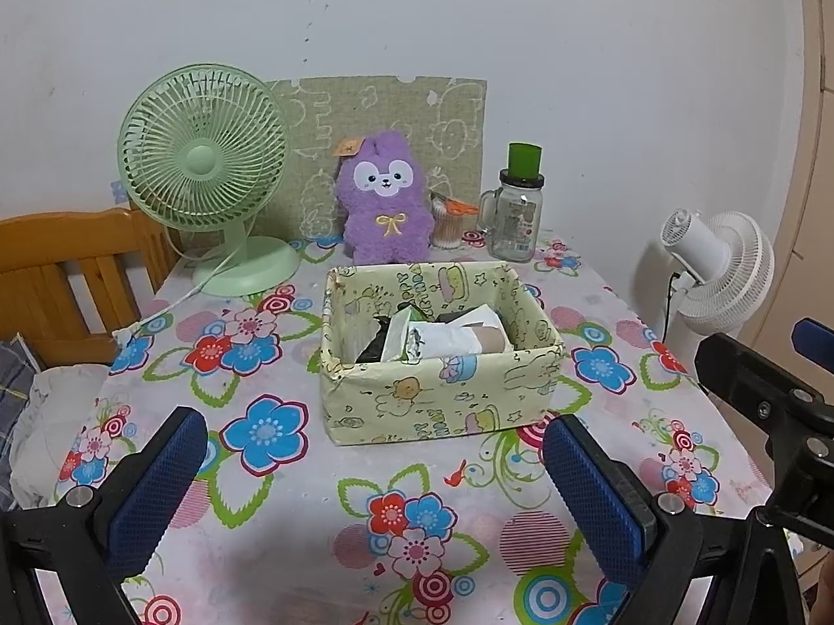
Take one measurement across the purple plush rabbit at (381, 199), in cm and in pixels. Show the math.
Physical span: about 12.6 cm
Endpoints: (344, 206), (425, 192)
Span in the image = sqrt((425 - 344)^2 + (206 - 192)^2) = 82 px
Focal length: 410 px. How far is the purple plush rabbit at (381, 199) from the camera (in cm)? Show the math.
Depth = focal length * physical span / span in the image = 410 * 12.6 / 82 = 63.0 cm
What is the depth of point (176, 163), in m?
0.412
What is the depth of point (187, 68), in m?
0.368
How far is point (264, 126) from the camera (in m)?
0.431
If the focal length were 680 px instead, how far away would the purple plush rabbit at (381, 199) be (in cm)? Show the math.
Depth = focal length * physical span / span in the image = 680 * 12.6 / 82 = 104.5 cm
